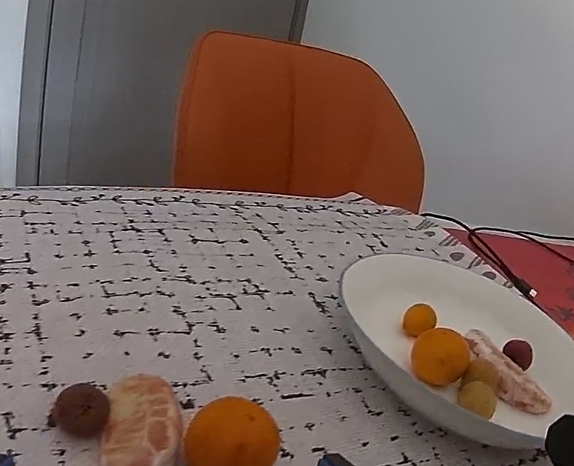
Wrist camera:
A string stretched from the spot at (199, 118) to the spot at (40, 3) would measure 40.6 inches.
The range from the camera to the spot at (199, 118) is 29.0 inches.
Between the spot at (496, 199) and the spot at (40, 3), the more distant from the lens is the spot at (40, 3).
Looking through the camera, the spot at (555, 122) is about 40.6 inches away.
